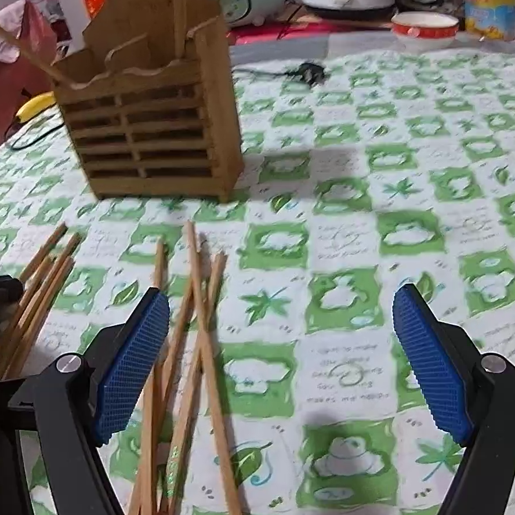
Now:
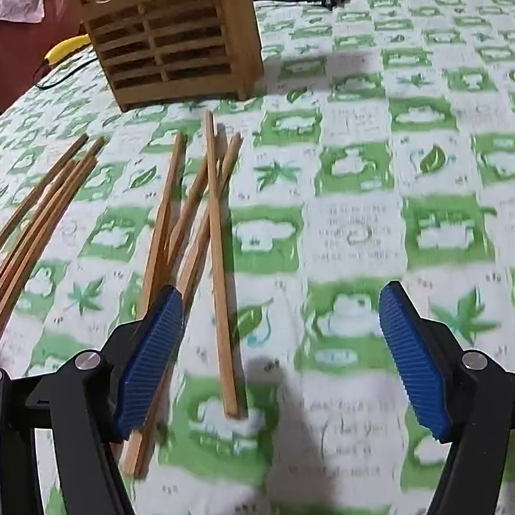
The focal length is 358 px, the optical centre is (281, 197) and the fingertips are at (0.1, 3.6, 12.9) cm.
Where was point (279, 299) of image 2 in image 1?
[277, 442]
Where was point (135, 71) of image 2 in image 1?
[111, 163]
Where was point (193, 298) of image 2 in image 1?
[193, 438]
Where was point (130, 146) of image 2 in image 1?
[108, 249]
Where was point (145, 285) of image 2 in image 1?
[144, 422]
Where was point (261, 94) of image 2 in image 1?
[243, 198]
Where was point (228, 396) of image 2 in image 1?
out of view
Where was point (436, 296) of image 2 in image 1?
[424, 433]
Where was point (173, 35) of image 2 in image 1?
[151, 131]
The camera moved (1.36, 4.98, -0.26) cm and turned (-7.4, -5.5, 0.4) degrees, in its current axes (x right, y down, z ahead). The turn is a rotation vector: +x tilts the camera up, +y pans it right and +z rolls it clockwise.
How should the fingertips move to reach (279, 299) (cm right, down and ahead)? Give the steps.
In image 1: (277, 442)
Lens distortion: too large to triangulate
Depth by eye ≈ 15.2 cm
Right of the camera ≈ -0.1 cm
Down from the camera ≈ 4.5 cm
From the fingertips = (right, down, depth) − fingertips = (-0.1, 4.5, 15.2) − (0.1, 3.6, 12.9) = (-0.2, 0.9, 2.3) cm
If I closed now, would that point be between the fingertips? no
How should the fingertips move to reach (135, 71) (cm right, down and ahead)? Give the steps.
In image 1: (111, 163)
Lens distortion: too large to triangulate
Depth by eye ≈ 29.4 cm
Right of the camera ≈ -13.4 cm
Down from the camera ≈ -11.6 cm
From the fingertips = (right, down, depth) − fingertips = (-13.4, -11.6, 29.4) − (0.1, 3.6, 12.9) = (-13.5, -15.2, 16.5) cm
If I closed now, would that point be between the fingertips? no
